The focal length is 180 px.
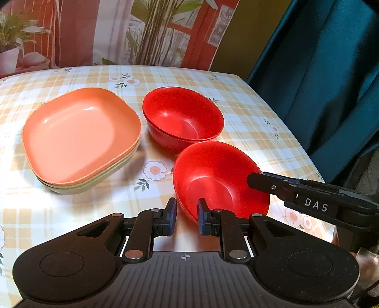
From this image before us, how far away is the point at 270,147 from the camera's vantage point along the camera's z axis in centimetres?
31.6

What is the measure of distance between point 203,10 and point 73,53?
1.270 feet

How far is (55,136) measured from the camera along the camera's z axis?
0.188 meters

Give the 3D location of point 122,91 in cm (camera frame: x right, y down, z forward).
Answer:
(-11.6, -12.5, 30.1)

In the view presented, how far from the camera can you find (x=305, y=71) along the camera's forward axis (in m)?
0.334

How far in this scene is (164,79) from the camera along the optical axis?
373 mm

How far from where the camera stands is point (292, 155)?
32.3cm

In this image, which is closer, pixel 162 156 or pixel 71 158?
pixel 71 158

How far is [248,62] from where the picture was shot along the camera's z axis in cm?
60.8

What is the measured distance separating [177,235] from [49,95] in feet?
1.063

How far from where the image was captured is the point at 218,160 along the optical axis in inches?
8.00

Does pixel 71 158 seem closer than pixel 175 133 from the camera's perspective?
Yes

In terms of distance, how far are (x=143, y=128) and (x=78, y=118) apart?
100 millimetres

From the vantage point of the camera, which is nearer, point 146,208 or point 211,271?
point 211,271

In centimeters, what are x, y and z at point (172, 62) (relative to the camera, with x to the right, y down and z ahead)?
(-3.6, -29.4, 48.9)

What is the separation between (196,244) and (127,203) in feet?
0.285

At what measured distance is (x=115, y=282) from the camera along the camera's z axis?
4.4cm
